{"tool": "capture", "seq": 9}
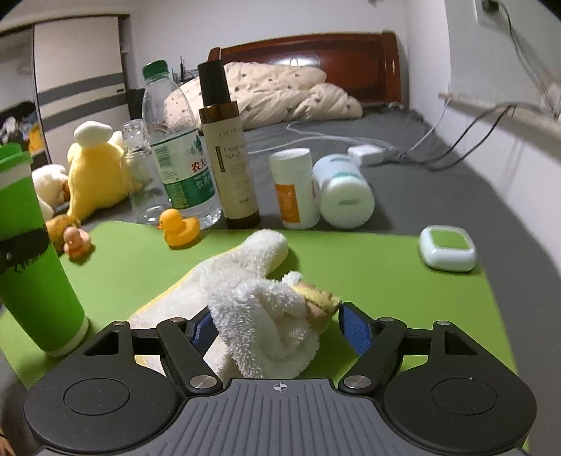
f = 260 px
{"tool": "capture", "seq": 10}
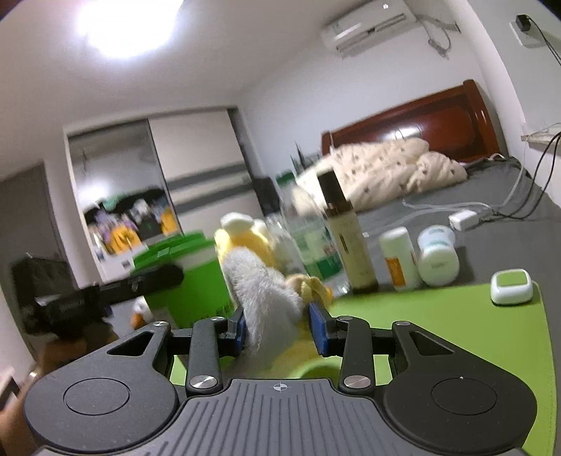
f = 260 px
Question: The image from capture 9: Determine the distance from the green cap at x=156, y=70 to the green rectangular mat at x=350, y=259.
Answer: 11.6 inches

